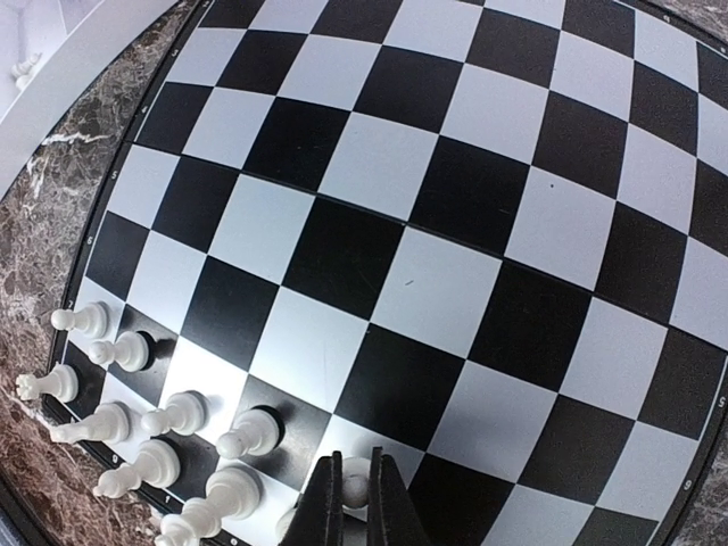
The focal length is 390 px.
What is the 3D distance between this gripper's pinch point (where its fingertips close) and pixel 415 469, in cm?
2.7

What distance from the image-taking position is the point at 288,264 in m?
0.126

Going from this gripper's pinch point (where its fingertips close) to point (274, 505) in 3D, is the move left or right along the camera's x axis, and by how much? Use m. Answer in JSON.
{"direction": "left", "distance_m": 0.028}

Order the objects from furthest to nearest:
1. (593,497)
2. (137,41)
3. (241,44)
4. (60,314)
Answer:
1. (137,41)
2. (241,44)
3. (60,314)
4. (593,497)

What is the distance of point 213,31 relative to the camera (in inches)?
5.86

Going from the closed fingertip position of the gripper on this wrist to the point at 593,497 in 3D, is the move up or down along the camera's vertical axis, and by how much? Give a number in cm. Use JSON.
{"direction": "down", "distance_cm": 2.1}

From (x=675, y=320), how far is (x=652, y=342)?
1.2 cm

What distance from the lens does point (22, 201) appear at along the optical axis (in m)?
0.191

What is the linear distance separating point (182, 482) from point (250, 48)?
0.178 metres

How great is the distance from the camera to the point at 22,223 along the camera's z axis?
7.40 inches

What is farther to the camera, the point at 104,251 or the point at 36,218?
the point at 36,218

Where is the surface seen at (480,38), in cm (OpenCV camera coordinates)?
(4.7, -8.7, 12.2)

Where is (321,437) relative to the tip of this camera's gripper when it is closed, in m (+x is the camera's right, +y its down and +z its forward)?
(-0.011, 0.000, 0.024)

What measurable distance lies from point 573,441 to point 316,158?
12.6cm

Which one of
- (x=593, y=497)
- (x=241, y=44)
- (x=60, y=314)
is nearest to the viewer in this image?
(x=593, y=497)

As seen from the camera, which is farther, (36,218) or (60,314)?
(36,218)

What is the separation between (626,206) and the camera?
10.5 cm

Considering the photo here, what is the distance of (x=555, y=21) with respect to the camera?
0.116 m

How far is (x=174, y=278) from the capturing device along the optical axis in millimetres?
136

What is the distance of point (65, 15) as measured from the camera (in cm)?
20.1

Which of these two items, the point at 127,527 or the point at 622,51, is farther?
the point at 127,527

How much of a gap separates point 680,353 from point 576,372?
0.041 metres

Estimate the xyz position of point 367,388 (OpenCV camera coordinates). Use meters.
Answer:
(0.004, 0.035, 0.116)

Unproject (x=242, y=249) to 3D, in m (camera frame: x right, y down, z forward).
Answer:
(-0.038, -0.008, 0.130)

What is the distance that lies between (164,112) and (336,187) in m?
0.091

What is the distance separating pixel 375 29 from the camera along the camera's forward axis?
13.1 cm

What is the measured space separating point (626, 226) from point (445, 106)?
0.073 m
